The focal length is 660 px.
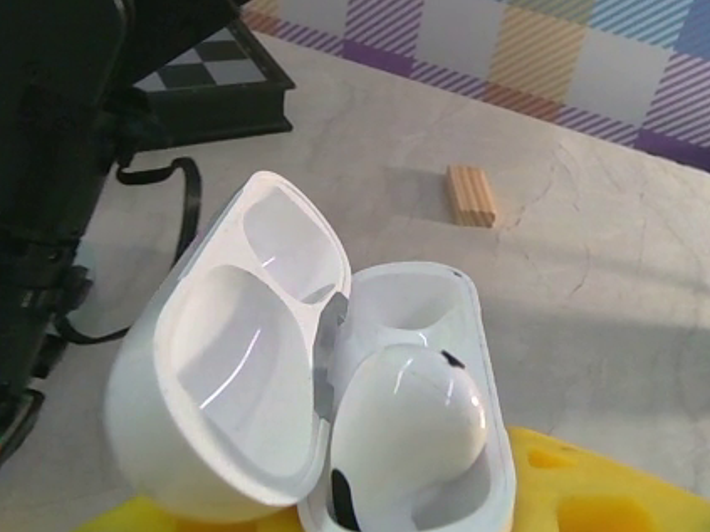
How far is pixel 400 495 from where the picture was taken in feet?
0.203

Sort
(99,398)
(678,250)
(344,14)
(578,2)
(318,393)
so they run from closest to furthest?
1. (318,393)
2. (99,398)
3. (678,250)
4. (578,2)
5. (344,14)

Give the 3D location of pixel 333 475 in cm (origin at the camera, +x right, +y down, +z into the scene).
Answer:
(-0.2, 1.9, 6.2)

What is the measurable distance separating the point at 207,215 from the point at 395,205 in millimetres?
136

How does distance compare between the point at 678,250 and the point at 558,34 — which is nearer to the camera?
the point at 678,250

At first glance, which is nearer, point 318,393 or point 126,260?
point 318,393

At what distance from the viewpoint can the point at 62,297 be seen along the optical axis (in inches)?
9.74

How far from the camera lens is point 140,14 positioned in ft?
0.584

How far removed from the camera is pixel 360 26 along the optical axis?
2.441 feet

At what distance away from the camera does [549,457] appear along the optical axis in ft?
0.249

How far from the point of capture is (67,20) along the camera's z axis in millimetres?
167

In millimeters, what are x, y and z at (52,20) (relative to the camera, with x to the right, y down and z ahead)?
(-76, -62, 167)

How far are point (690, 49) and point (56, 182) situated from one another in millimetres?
610

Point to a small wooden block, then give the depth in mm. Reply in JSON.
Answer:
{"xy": [470, 195], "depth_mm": 490}

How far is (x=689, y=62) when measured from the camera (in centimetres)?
61.9

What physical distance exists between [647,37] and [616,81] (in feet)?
0.177

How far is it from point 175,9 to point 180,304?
5.54 inches

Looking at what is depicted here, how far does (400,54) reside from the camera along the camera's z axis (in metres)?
0.743

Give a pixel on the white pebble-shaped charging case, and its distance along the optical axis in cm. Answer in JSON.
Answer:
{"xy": [418, 517], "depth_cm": 6.2}
